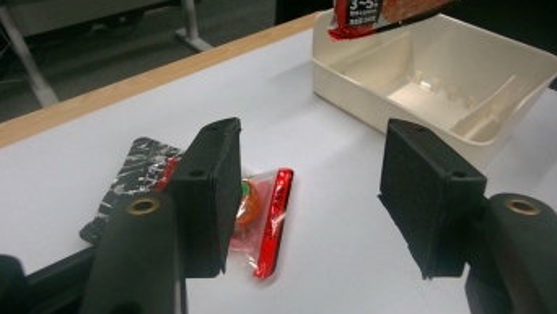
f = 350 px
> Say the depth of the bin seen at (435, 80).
The depth is 0.443 m.
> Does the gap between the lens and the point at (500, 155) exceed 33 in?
No
